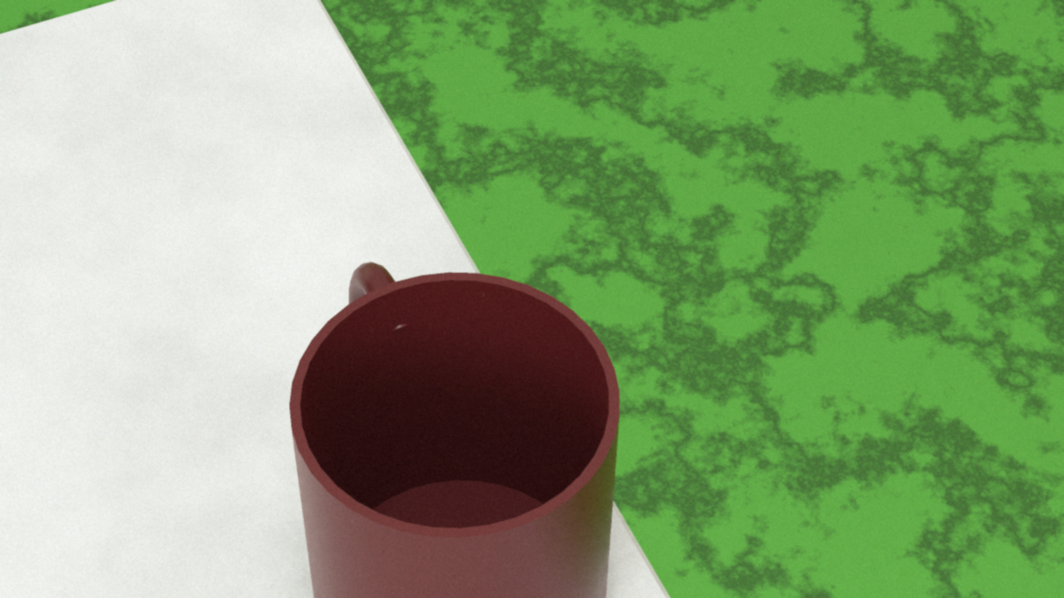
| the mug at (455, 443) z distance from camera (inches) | 26.2 |
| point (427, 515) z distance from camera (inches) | 26.5 |
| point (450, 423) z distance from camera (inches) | 25.9 |
